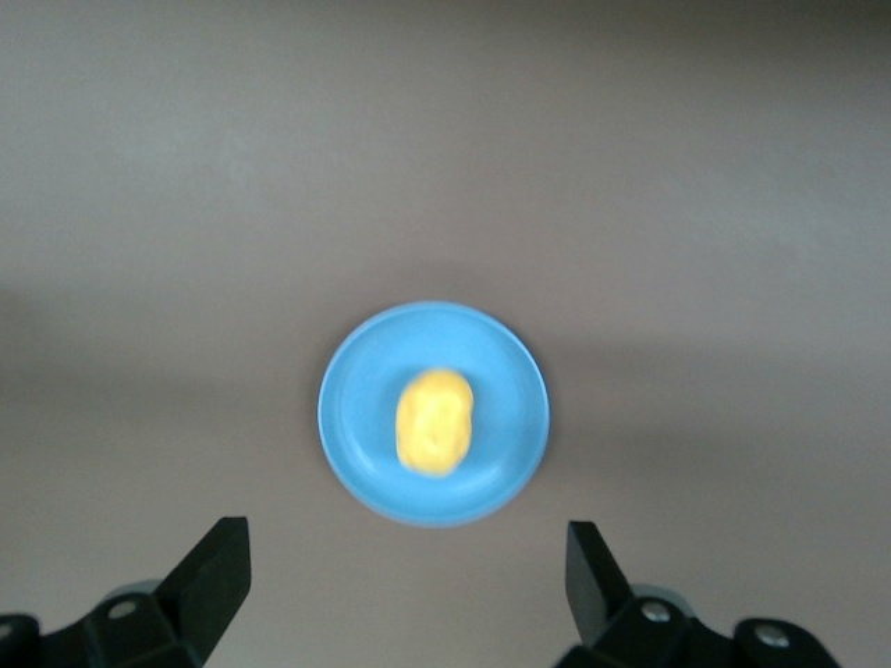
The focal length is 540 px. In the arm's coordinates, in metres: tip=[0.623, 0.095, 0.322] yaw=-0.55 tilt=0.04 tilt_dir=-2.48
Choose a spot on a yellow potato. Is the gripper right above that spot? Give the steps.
Yellow potato: pixel (435, 420)
Going straight down, the gripper lands at: (437, 351)
Offset right in the image ≈ -0.002 m
Offset up in the image ≈ -0.048 m
Image right, in the arm's axes = (cos(yaw), sin(yaw)) = (cos(-0.55), sin(-0.55)) = (0.853, -0.523)
Image up, in the arm's axes = (-sin(yaw), cos(yaw)) = (0.523, 0.853)
Move = offset right × image right + offset up × image up = -0.002 × (0.853, -0.523) + (-0.048) × (0.523, 0.853) = (-0.027, -0.040) m
Target = tip + move = (0.623, 0.095) + (-0.027, -0.040) = (0.596, 0.055) m
Distance to move = √((-0.027)² + (-0.040)²) = 0.048 m
Lined up (within 0.02 m)? 0.048 ≥ 0.02, so no
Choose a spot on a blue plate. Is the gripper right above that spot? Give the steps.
Blue plate: pixel (362, 418)
Going straight down, the gripper lands at: (437, 351)
Offset right in the image ≈ -0.067 m
Offset up in the image ≈ -0.059 m
Image right, in the arm's axes = (cos(yaw), sin(yaw)) = (cos(-0.55), sin(-0.55)) = (0.853, -0.523)
Image up, in the arm's axes = (-sin(yaw), cos(yaw)) = (0.523, 0.853)
Move = offset right × image right + offset up × image up = -0.067 × (0.853, -0.523) + (-0.059) × (0.523, 0.853) = (-0.088, -0.015) m
Target = tip + move = (0.623, 0.095) + (-0.088, -0.015) = (0.535, 0.080) m
Distance to move = √((-0.088)² + (-0.015)²) = 0.089 m
Lined up (within 0.02 m)? 0.089 ≥ 0.02, so no
